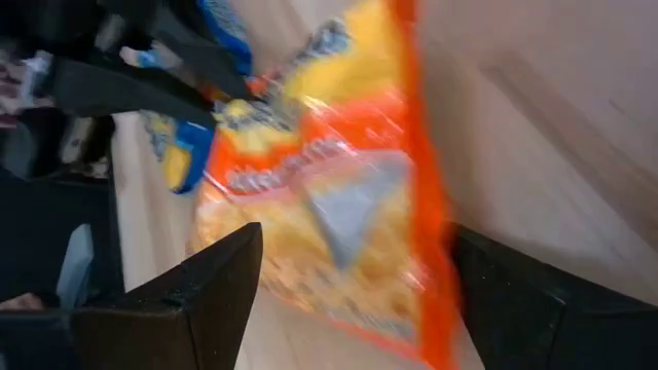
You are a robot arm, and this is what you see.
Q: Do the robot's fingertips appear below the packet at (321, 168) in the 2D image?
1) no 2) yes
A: 2
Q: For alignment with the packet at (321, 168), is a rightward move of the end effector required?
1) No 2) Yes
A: 1
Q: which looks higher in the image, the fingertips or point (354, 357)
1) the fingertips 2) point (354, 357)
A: 1
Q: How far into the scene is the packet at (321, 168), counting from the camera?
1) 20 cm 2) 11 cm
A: 2
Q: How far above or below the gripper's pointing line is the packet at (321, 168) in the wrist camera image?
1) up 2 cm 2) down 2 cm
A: 1
